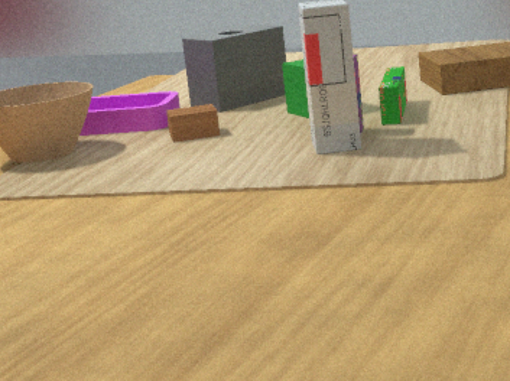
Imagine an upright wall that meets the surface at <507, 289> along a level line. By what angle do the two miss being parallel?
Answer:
90 deg.
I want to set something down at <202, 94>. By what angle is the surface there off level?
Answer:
90 deg.
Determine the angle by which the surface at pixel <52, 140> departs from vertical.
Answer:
28 deg.
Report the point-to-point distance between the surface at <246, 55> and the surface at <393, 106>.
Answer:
211mm.
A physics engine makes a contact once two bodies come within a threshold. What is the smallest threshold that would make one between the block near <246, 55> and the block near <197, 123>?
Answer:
72mm.
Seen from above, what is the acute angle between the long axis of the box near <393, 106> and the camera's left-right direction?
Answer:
78 deg.
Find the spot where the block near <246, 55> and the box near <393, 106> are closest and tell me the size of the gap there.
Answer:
138mm.
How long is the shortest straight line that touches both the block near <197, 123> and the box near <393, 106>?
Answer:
149mm.
